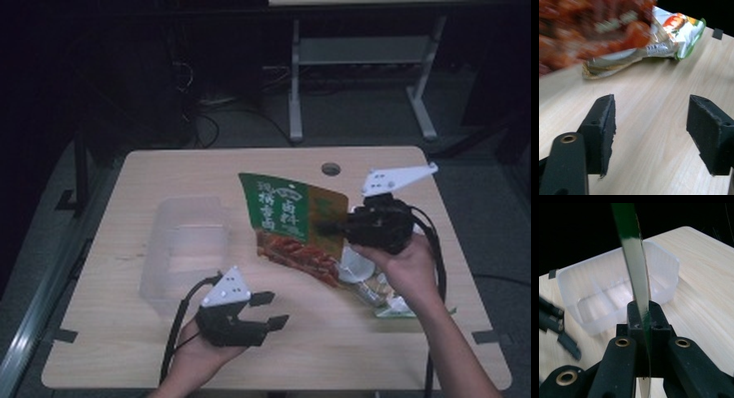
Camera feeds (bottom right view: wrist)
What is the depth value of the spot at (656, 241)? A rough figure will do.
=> 24 inches
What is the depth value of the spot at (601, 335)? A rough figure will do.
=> 14 inches
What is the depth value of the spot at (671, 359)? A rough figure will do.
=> 3 inches
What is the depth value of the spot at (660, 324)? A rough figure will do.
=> 3 inches
